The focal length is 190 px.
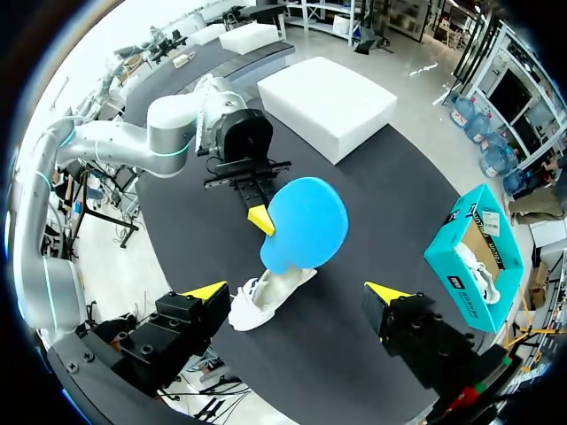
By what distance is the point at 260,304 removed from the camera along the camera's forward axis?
376mm

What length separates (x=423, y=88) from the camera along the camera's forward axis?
5.379 ft

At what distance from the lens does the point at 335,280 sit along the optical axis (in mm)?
472

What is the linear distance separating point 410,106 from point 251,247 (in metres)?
2.21

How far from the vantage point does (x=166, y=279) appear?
510 millimetres

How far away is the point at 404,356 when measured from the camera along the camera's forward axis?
0.05m

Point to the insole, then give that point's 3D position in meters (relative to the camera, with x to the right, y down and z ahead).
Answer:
(306,222), at (0.008, 0.004, 0.168)

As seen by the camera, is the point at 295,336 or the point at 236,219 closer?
the point at 295,336

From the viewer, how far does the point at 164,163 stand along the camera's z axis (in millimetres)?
264

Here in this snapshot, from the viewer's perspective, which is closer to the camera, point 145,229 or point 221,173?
point 221,173

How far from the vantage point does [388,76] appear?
1.71 metres

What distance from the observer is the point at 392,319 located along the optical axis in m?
0.07

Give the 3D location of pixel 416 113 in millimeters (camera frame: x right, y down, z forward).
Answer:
(1334, -1160, 1511)

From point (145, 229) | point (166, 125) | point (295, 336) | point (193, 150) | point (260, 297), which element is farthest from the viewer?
point (145, 229)

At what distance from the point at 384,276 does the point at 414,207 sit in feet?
0.77

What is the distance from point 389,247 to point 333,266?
0.560 feet

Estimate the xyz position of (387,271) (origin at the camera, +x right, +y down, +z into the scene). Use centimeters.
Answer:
(25.4, 15.0, 46.3)

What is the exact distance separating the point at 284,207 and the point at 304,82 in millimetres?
525
